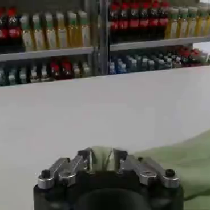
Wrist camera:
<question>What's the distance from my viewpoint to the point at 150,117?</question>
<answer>Depth: 39.4 cm.</answer>
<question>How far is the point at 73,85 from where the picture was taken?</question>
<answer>52.9 cm from the camera.</answer>
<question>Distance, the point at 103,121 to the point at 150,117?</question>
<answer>They're about 9.7 cm apart.</answer>
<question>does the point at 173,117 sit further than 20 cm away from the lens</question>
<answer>yep</answer>
